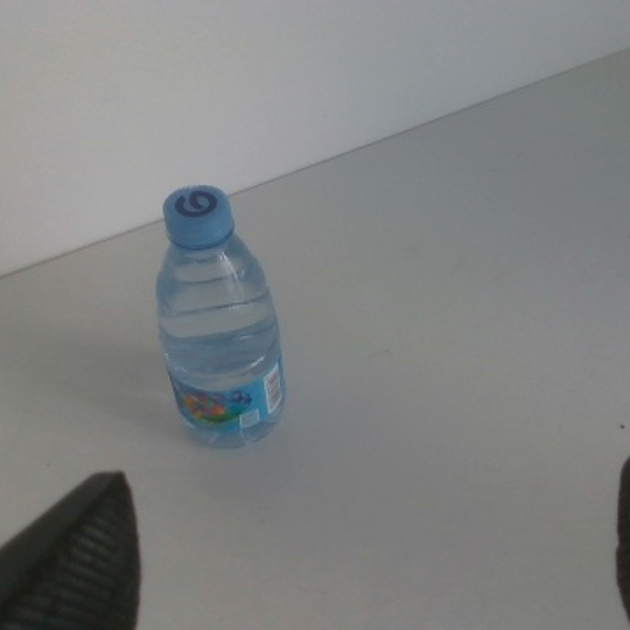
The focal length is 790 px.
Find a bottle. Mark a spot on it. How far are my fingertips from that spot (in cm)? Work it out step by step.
Where the fingertips would meet: pixel (394, 509), depth ≈ 11.9 cm
Bottle: pixel (217, 324), depth ≈ 39.6 cm
Forward = object depth − fingertip depth = 39.6 − 11.9 = 27.7 cm
Right of the fingertips ≈ -7.9 cm
Down from the fingertips ≈ -2.6 cm
Total distance = √(forward² + right² + down²) = √(27.7² + (-7.9)² + (-2.6)²) = 28.9 cm
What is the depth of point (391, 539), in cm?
43.0
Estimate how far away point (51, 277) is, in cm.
58.9
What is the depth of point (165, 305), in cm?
39.7
